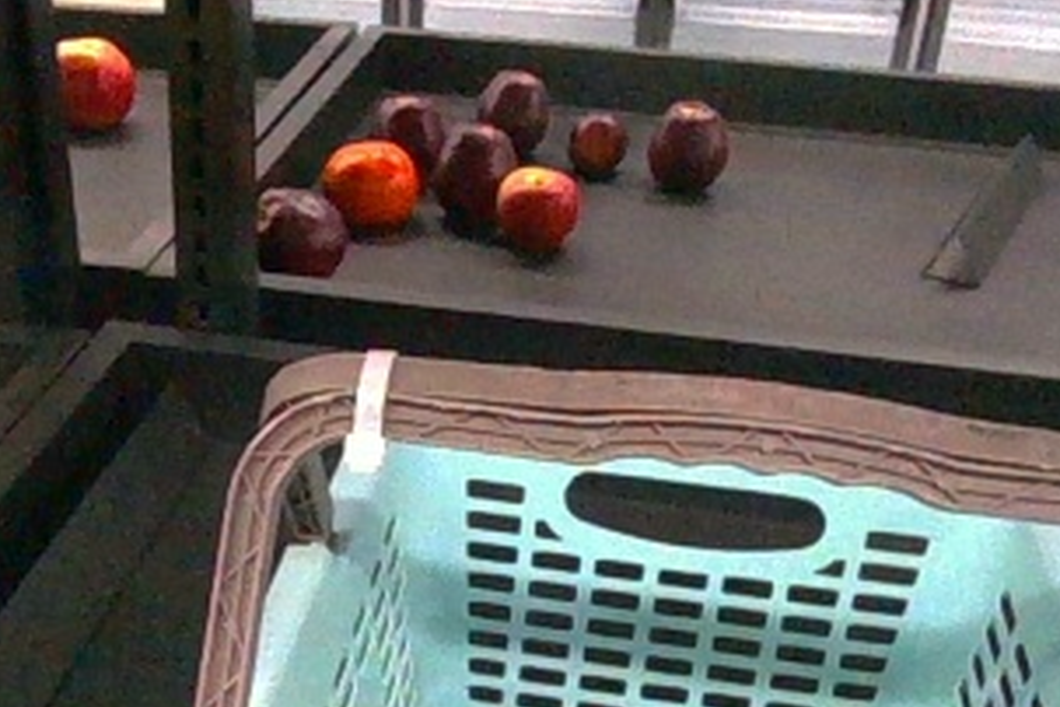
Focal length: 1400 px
Q1. Is the orange-red fruit @ column 376, row 180's width bigger than 0.056 m? Return a boolean.
A1. True

Q2. Where along the depth axis is the apple @ column 474, row 162, counting from the camera?
A2. 1.3 m.

Q3. What's the camera's distance to the orange-red fruit @ column 376, row 180?
A3. 1.2 m.

